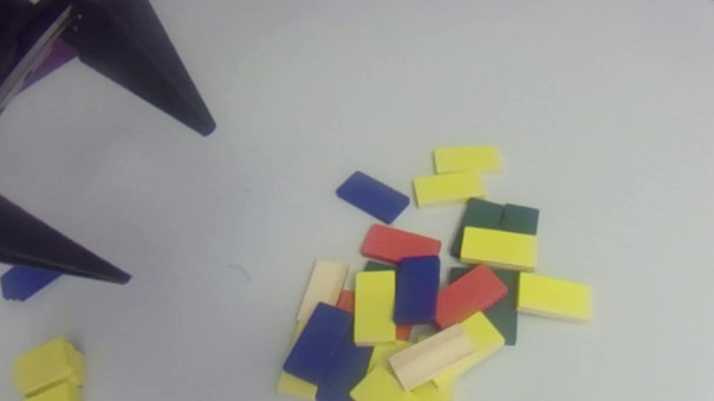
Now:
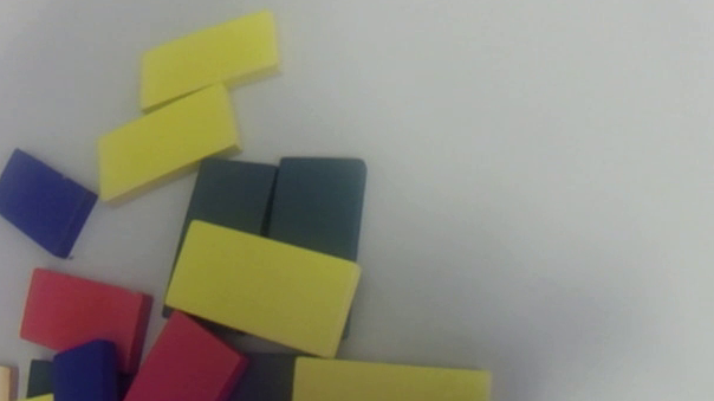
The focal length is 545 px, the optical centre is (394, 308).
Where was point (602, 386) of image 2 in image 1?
[628, 300]
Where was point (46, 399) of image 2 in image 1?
[388, 272]
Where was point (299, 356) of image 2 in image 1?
[521, 271]
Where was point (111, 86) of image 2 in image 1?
[413, 159]
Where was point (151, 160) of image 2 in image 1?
[444, 192]
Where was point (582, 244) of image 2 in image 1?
[619, 251]
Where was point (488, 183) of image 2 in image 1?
[584, 226]
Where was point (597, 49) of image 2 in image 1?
[629, 184]
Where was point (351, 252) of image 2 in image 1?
[534, 239]
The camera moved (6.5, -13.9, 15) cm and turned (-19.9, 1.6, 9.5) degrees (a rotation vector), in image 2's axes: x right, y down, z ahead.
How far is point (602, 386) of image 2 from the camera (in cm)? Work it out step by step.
Match in image 1: (628, 300)
Lens distortion: too large to triangulate
Depth by eye ≈ 11.6 cm
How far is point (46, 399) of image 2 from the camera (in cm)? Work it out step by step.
Match in image 1: (388, 272)
Lens distortion: too large to triangulate
Depth by eye ≈ 11.9 cm
